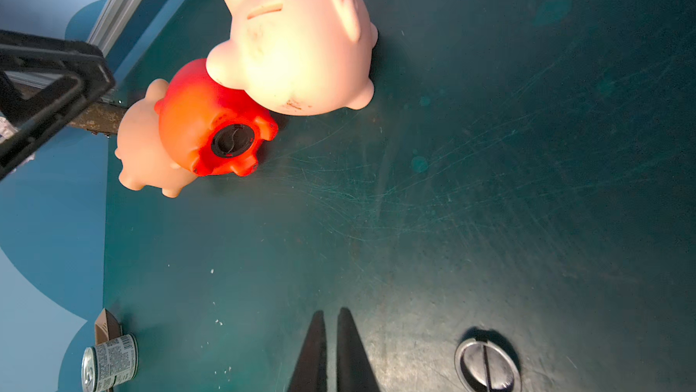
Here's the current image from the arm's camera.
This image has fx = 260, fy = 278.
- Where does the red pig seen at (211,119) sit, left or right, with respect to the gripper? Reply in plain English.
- For the red pig seen at (211,119), it's left.
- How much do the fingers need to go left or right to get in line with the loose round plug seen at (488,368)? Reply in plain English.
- For the loose round plug seen at (488,368): 10 centimetres right.
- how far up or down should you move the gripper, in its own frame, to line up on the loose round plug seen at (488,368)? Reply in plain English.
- The TCP, moving up or down in the end effector's frame to center on the loose round plug seen at (488,368), needs to go 8 centimetres down.
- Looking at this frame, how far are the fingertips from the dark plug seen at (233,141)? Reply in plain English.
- Something like 24 centimetres.
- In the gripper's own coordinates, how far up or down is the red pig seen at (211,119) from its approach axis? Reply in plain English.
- Nudge it 3 centimetres up.
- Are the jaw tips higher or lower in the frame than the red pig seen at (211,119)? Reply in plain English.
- In the frame, the jaw tips appear lower than the red pig seen at (211,119).
